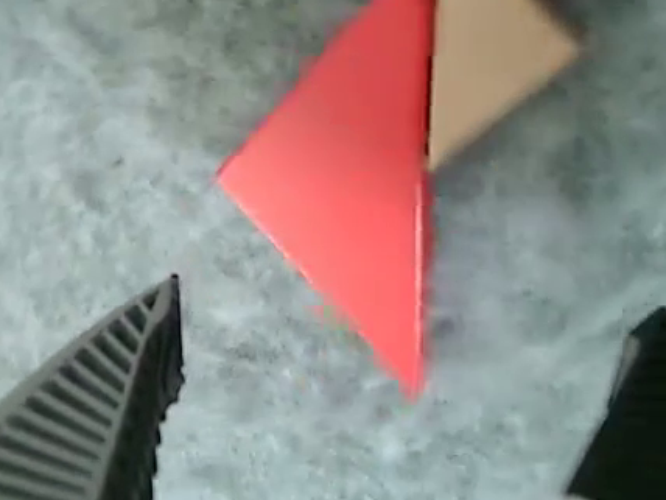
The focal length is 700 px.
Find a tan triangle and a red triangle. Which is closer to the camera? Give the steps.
Tan triangle: pixel (492, 42), depth ≈ 12.6 cm
Red triangle: pixel (352, 198), depth ≈ 15.3 cm
Depths: 12.6 < 15.3
Closer: tan triangle
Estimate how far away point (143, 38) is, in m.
0.170
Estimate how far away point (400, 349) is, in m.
0.160
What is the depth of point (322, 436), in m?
0.184
